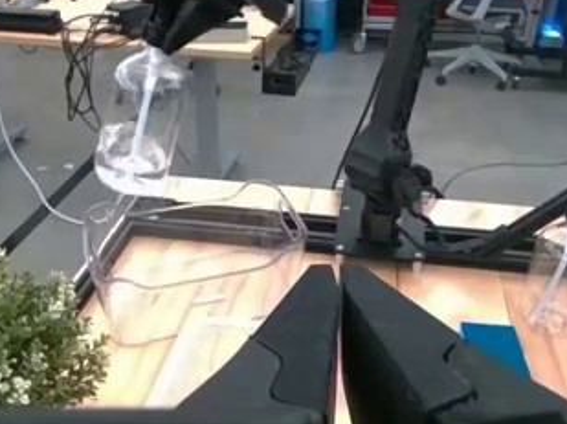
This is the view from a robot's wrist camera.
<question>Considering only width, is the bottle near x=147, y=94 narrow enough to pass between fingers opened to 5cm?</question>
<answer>No.</answer>
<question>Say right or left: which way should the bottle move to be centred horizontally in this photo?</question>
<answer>right</answer>
